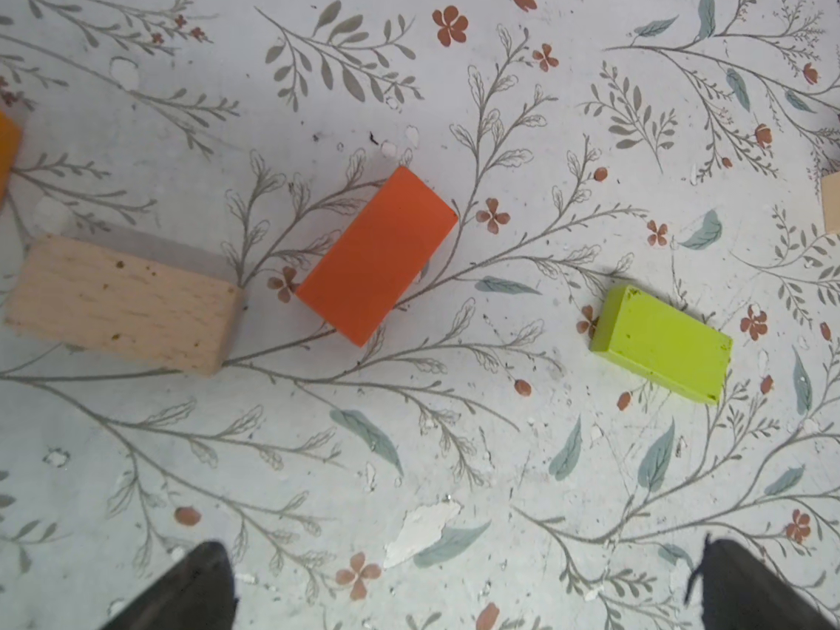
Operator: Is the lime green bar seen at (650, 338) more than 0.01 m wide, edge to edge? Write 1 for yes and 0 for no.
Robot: 1
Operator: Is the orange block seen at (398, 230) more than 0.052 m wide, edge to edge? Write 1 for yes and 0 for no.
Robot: 0
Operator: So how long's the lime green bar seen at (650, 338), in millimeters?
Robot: That's around 63 mm.
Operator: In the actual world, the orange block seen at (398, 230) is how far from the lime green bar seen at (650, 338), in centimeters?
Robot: Best guess: 11.5 cm.
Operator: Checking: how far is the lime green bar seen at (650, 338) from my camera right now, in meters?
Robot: Approximately 0.215 m.
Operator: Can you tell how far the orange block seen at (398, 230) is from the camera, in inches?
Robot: 7.3 in or so.
